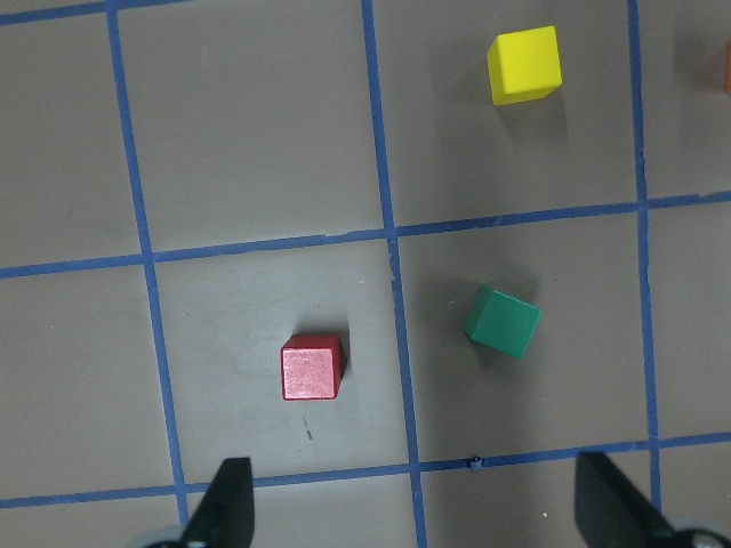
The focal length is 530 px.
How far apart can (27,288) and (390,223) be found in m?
0.362

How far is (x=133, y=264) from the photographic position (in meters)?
0.517

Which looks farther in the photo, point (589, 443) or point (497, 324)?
point (589, 443)

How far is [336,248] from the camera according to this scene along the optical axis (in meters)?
0.513

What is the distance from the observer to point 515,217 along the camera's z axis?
1.663 ft

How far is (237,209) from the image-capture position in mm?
510

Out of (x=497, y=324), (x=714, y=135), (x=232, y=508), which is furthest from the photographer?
(x=714, y=135)

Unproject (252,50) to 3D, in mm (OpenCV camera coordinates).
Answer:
(-108, -211, 494)

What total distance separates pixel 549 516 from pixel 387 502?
0.165m

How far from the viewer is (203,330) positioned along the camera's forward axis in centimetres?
52.3

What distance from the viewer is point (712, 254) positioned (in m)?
0.508

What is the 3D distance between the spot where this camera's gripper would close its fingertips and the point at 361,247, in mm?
363

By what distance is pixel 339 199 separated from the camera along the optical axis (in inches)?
19.98

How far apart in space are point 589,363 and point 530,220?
0.501 ft

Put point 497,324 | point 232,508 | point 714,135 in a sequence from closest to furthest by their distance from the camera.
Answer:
point 232,508 → point 497,324 → point 714,135

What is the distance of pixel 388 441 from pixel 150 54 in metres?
0.438

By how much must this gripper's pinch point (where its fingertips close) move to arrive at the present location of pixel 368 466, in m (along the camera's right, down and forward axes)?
(-0.013, 0.135, 0.374)

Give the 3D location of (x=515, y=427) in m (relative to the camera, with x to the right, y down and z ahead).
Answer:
(0.146, 0.151, 0.528)

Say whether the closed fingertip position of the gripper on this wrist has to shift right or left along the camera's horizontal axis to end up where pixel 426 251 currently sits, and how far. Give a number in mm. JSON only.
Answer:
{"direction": "right", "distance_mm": 44}

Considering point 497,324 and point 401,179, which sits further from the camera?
point 401,179

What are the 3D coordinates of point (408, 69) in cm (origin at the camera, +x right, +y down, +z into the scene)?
(3.7, -19.3, 49.4)

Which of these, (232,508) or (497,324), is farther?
(497,324)

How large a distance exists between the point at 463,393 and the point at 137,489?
1.132 feet

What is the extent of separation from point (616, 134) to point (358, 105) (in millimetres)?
244

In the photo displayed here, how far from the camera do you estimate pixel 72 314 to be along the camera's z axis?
52.3 cm

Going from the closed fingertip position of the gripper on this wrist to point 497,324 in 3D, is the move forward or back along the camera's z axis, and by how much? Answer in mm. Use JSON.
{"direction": "forward", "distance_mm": 305}

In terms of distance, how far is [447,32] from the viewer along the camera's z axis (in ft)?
1.609
